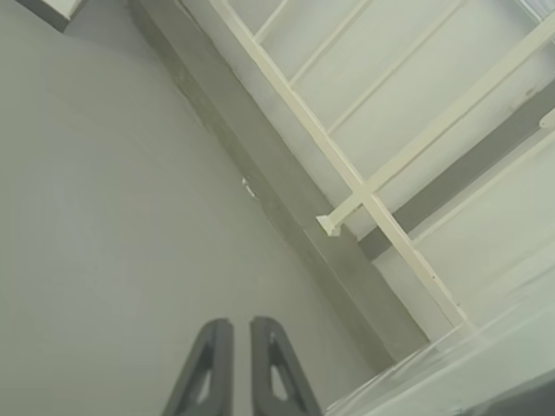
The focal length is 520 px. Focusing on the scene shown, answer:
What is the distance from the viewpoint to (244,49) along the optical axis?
150.9cm

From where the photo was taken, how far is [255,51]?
1.491 m

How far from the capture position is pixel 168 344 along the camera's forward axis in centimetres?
98.4

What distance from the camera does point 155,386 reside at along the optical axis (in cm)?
88.7

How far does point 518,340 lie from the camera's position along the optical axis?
1.500 ft
